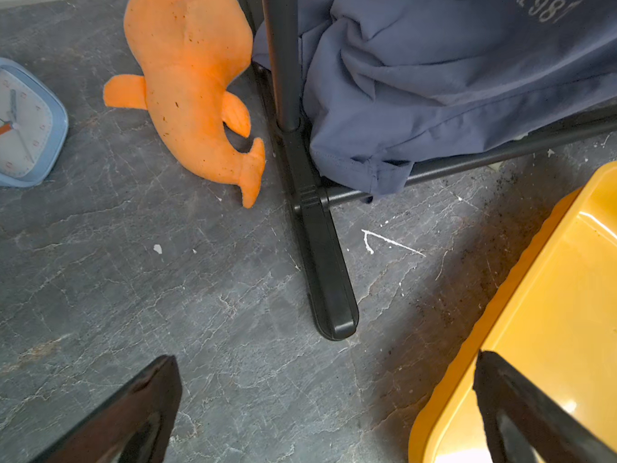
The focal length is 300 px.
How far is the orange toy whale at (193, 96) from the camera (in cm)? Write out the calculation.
Physical size ≈ 13.8 cm
Opposite edges: (161, 138), (249, 27)
Apparent size = √((249 - 161)² + (138 - 27)²) = 142 px
Depth = focal length · physical size / apparent size = 300 · 13.8 / 142 = 29.2 cm
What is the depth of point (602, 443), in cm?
5.7
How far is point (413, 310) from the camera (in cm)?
29.2
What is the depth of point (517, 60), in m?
0.184
